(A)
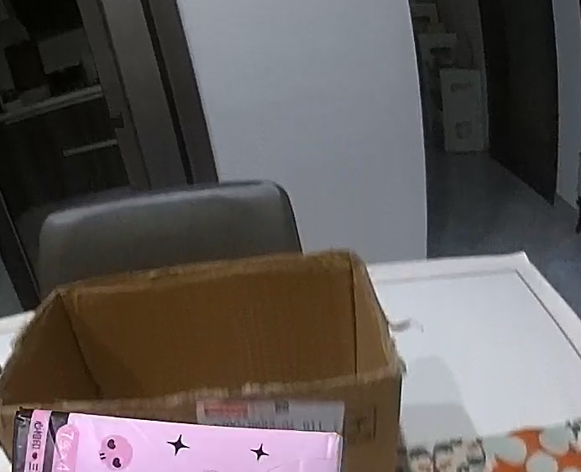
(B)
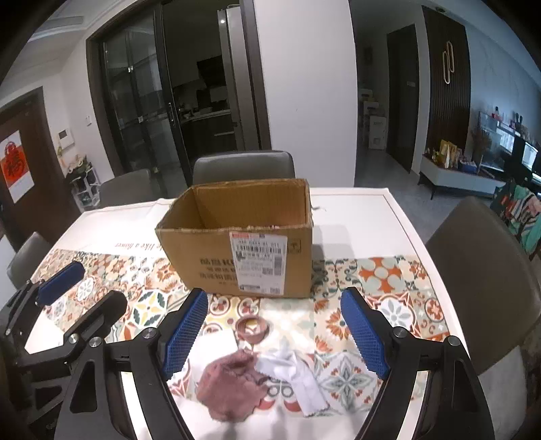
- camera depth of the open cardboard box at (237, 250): 0.3 meters
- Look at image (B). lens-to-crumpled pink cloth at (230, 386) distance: 0.2 meters
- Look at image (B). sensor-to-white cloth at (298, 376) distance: 0.2 meters
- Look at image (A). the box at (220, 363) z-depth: 0.4 meters
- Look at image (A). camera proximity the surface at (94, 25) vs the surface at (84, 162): The surface at (94, 25)
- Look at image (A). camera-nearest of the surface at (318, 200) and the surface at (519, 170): The surface at (318, 200)
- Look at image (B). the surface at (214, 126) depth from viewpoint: 3.0 meters
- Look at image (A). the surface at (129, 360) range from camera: 0.4 meters
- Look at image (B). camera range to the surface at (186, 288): 0.4 meters
